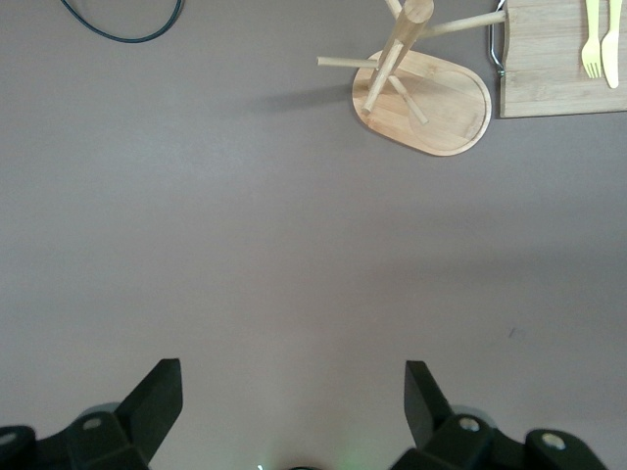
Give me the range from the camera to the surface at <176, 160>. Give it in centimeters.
Depth: 62.0 centimeters.
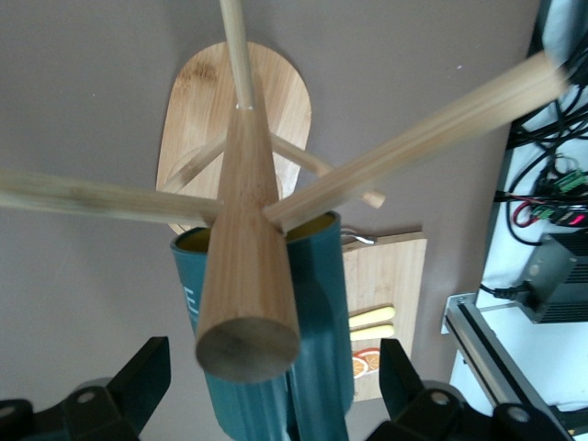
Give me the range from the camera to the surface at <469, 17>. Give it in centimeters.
Depth: 31.5 centimeters.
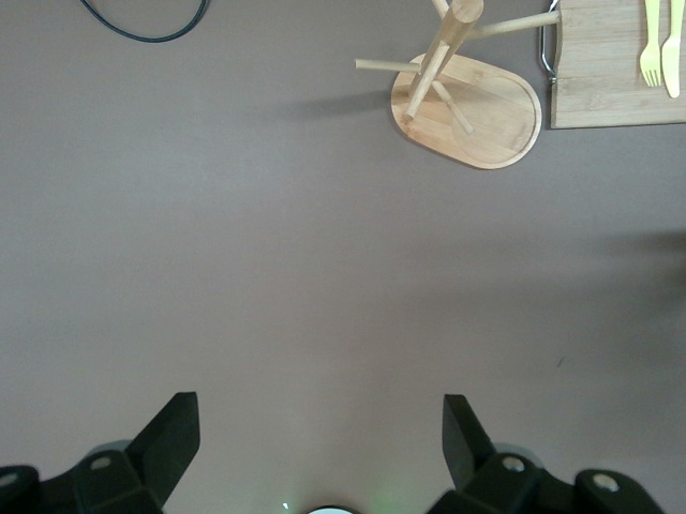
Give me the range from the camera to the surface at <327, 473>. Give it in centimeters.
Depth: 70.4 centimeters.
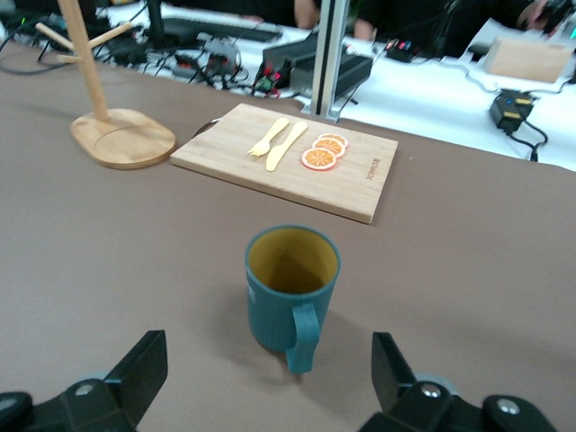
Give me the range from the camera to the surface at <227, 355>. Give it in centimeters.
Depth: 32.6 centimeters.
